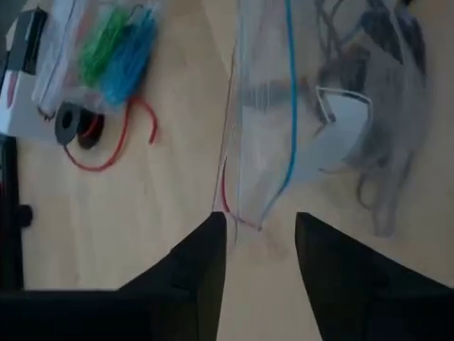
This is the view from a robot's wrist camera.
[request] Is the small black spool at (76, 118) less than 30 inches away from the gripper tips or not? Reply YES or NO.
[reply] YES
